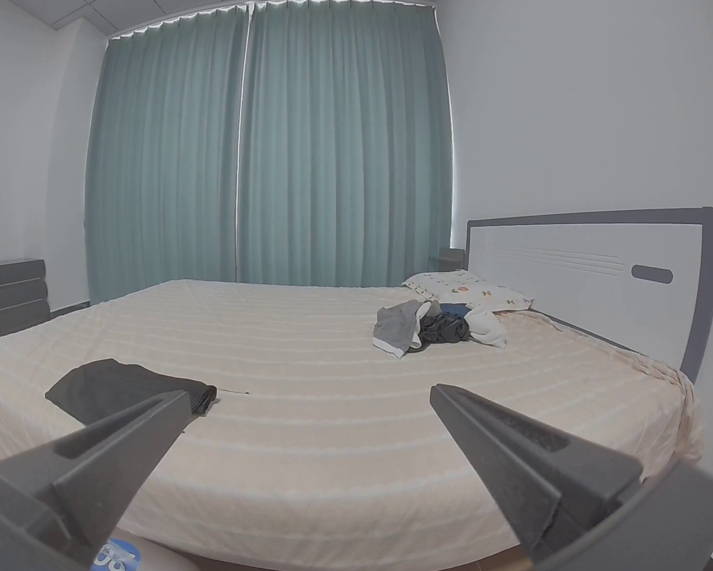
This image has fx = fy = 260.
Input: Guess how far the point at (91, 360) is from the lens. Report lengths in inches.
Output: About 18.0 inches
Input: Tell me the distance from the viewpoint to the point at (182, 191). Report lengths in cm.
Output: About 175.4 centimetres
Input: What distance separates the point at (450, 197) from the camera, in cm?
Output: About 202.7 centimetres
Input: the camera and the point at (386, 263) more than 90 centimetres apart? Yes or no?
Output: Yes
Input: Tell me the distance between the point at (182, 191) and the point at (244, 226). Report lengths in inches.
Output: About 24.5 inches
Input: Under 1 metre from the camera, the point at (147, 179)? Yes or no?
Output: No
